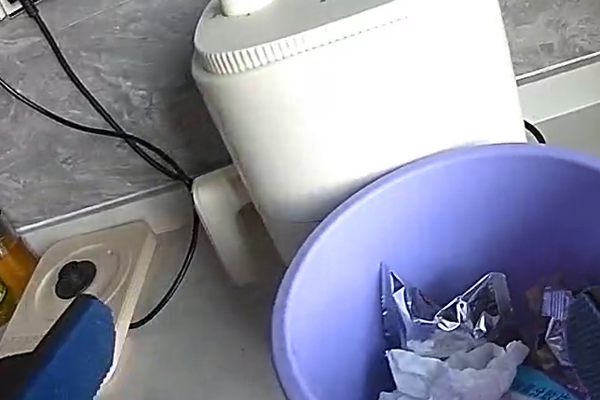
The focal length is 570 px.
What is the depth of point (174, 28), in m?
0.538
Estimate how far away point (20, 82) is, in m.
0.554
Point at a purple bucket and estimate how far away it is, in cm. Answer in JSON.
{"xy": [531, 213], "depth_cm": 31.6}
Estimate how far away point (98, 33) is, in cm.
53.4
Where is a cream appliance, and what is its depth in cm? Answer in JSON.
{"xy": [361, 57], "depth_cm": 30.7}
